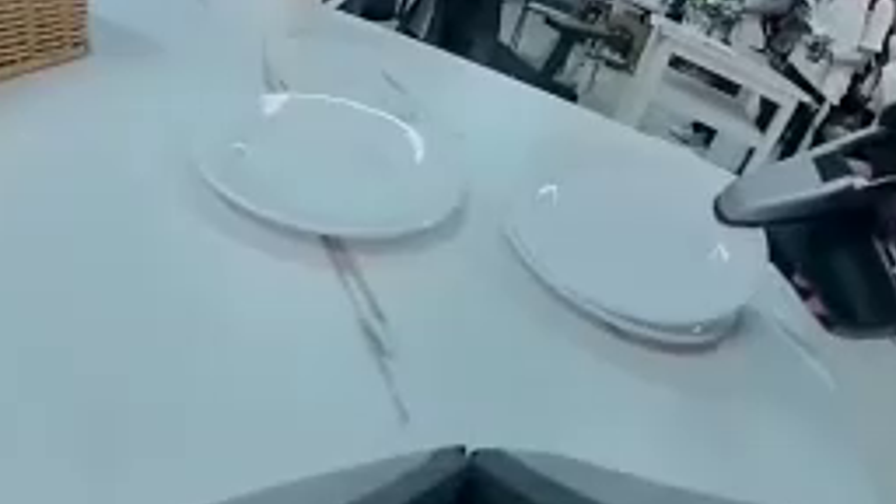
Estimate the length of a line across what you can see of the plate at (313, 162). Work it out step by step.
Real size ≈ 15.4 cm
Edges: (203, 145), (461, 188)
Size in pixels = sqrt((461 - 203)^2 + (188 - 145)^2) = 262 px
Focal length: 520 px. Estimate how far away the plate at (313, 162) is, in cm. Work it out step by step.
Depth = focal length * real size / size in pixels = 520 * 15.4 / 262 = 30.6 cm
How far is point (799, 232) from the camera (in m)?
0.27
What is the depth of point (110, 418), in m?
0.14
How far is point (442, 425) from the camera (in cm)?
17.6
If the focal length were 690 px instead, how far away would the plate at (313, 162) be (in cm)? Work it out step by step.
Depth = focal length * real size / size in pixels = 690 * 15.4 / 262 = 40.6 cm
